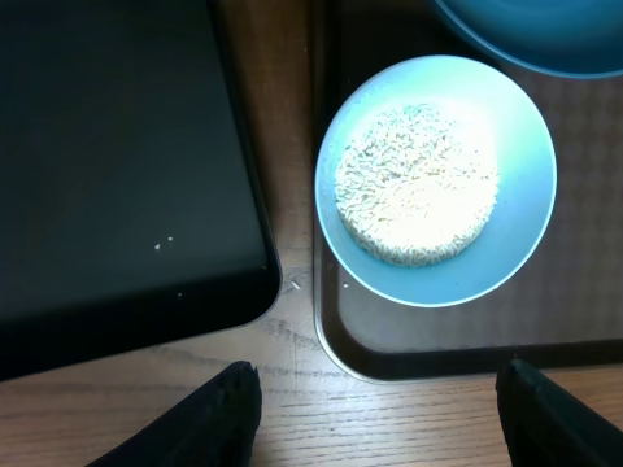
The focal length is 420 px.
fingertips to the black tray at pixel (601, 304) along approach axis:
0.17 m
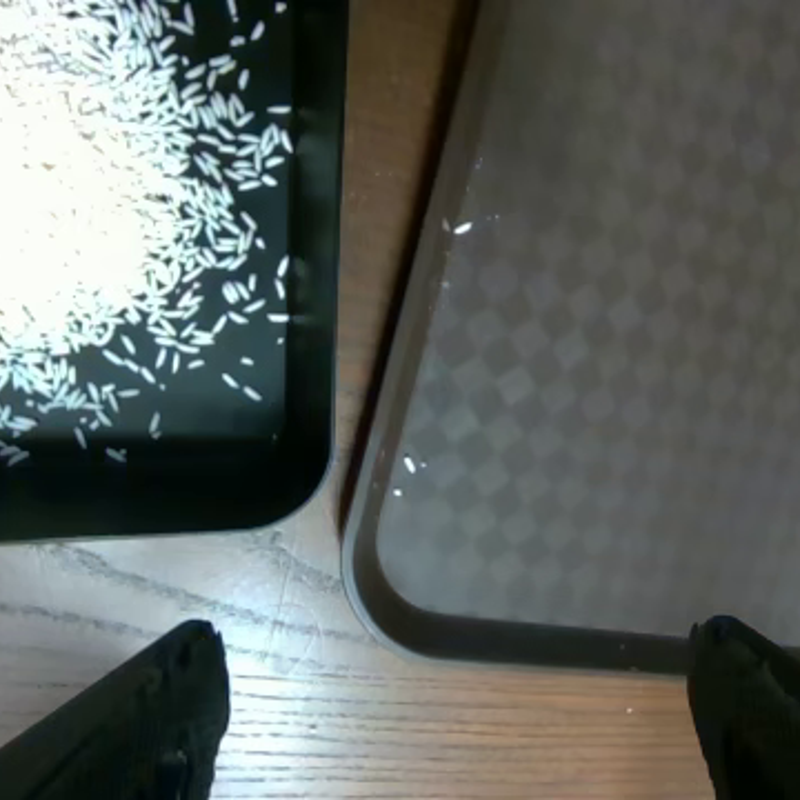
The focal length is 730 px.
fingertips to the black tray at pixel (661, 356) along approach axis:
0.19 m
